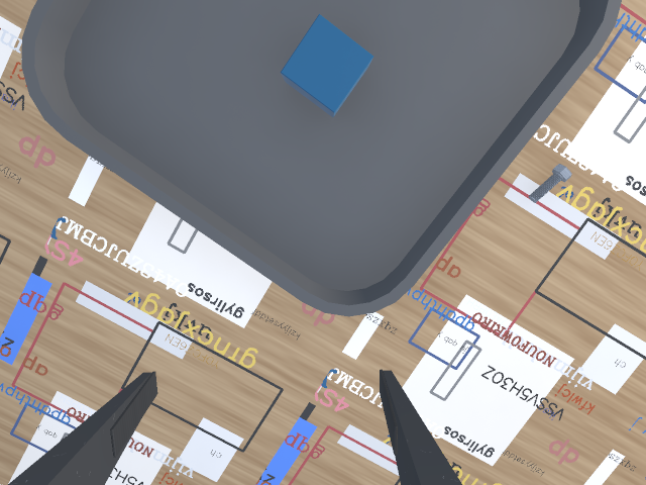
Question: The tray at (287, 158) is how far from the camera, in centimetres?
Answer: 26 cm

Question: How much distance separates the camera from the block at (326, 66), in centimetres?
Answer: 22 cm

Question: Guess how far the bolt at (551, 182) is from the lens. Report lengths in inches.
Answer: 10 in

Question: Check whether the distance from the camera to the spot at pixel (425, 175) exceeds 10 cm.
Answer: Yes

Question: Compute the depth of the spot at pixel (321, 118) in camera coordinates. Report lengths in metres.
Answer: 0.26 m

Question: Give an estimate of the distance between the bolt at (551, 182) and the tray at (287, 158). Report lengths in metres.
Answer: 0.15 m

